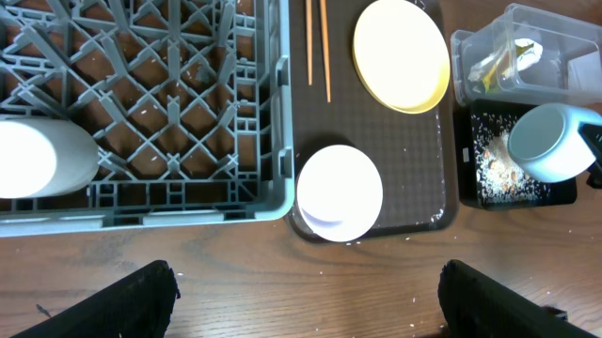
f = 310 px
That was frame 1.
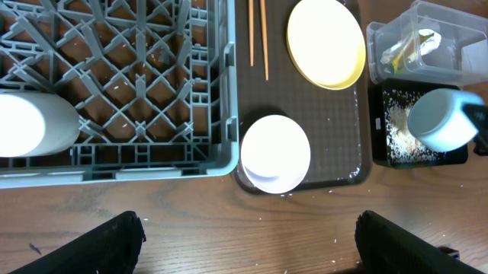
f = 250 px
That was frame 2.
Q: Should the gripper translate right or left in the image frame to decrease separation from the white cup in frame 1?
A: left
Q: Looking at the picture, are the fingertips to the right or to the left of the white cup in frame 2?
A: left
